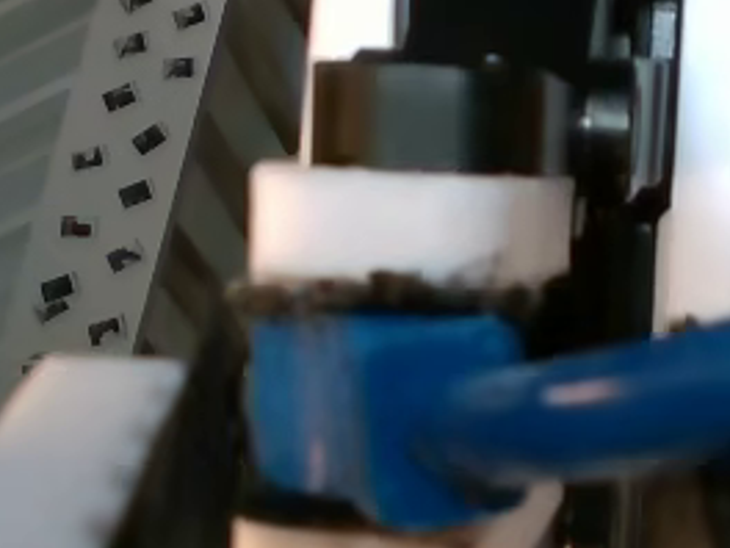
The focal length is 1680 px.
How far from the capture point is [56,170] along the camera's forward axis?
3.237 m

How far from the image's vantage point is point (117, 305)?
3.182m

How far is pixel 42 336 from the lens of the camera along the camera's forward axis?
10.365ft

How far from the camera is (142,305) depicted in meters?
3.182

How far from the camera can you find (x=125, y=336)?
124.61 inches
